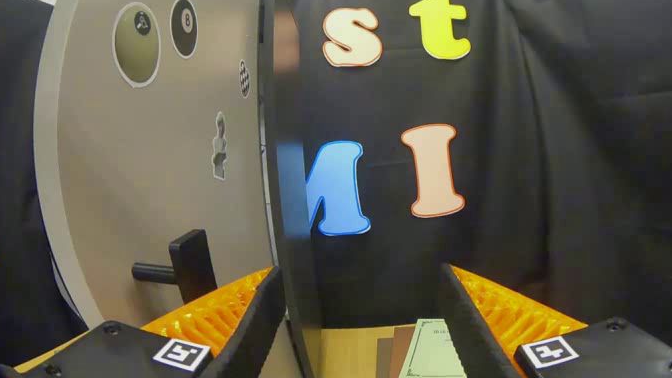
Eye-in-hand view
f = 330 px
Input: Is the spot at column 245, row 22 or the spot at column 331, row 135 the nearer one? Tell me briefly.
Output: The spot at column 245, row 22.
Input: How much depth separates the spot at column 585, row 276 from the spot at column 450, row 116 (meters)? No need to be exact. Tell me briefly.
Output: 0.29m, approximately.
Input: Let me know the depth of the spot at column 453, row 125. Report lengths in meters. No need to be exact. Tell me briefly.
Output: About 0.90m from the camera.
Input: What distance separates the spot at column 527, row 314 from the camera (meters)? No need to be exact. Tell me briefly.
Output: Around 0.09m.
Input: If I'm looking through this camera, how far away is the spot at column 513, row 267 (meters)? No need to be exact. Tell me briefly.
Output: Roughly 0.84m.
